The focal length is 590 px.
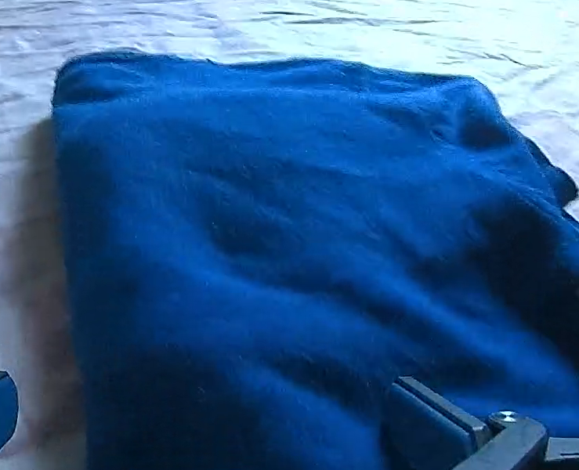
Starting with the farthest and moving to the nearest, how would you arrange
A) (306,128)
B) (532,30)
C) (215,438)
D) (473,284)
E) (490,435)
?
1. (532,30)
2. (306,128)
3. (473,284)
4. (215,438)
5. (490,435)

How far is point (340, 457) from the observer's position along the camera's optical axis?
132 mm

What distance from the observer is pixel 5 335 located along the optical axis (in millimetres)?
180

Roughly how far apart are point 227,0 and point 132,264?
0.41 meters

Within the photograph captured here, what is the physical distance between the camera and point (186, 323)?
14.8 cm

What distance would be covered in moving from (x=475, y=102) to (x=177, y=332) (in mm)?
190

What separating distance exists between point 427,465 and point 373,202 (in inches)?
4.30

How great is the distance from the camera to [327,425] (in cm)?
13.7

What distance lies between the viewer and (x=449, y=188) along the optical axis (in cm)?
21.3

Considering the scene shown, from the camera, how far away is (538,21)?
607 mm

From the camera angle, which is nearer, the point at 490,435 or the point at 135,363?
the point at 490,435

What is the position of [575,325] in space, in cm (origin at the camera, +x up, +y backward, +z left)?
(-2.9, -17.6, -9.6)

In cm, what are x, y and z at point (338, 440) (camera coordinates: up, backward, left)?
(-4.9, -13.5, -1.3)

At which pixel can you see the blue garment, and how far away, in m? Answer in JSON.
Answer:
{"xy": [294, 250], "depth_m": 0.182}

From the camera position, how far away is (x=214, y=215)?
185 millimetres

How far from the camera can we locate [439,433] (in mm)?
108

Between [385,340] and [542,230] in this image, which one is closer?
[385,340]

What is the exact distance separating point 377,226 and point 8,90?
0.827ft
